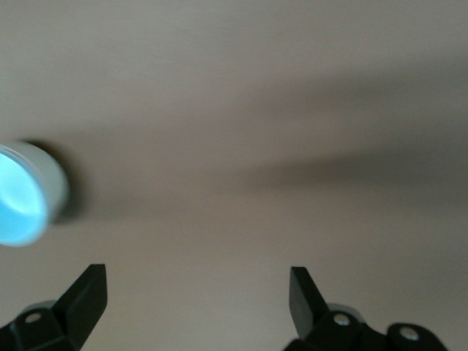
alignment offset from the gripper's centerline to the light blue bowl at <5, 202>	Left by 26 cm, then down by 2 cm
